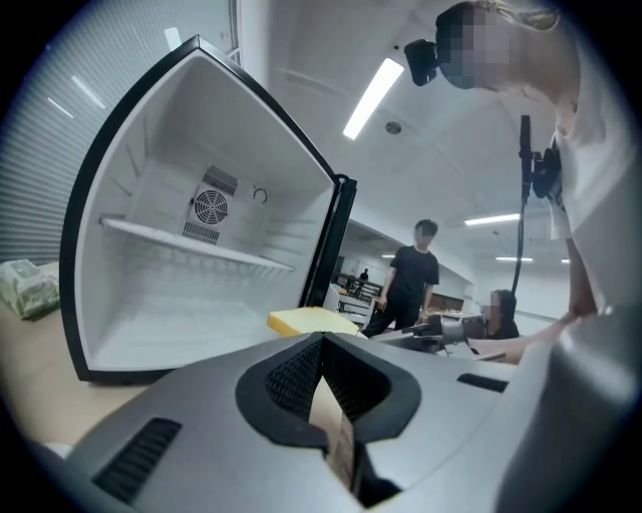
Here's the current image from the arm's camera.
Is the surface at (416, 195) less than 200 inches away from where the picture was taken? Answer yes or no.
yes
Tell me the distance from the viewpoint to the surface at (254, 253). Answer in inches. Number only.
17.5
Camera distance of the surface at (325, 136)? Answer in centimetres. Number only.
230.1
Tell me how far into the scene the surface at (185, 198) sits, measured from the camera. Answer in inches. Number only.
10.3
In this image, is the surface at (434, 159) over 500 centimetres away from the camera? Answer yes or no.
no
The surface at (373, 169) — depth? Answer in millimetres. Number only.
2654
